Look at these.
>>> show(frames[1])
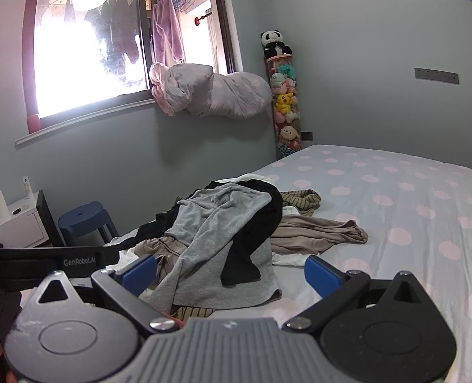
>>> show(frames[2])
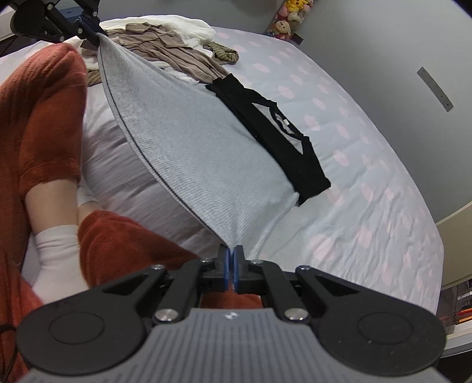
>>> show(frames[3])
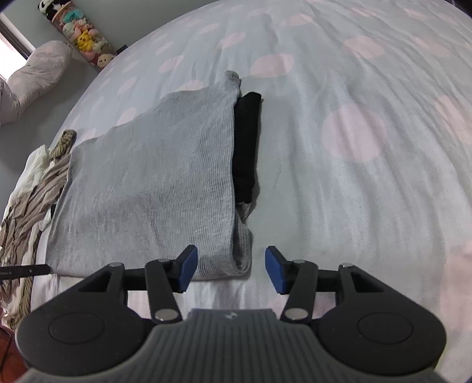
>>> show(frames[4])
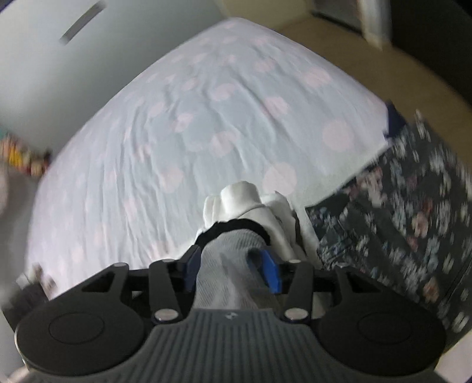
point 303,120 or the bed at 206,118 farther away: the bed at 206,118
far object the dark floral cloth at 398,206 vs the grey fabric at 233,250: the dark floral cloth
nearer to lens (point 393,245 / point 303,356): point 303,356
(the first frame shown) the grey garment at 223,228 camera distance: 0.5 m
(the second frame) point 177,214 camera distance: 0.4 m
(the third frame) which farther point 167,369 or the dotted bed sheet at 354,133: the dotted bed sheet at 354,133
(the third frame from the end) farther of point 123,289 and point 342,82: point 342,82
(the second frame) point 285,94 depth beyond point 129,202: 0.4 m
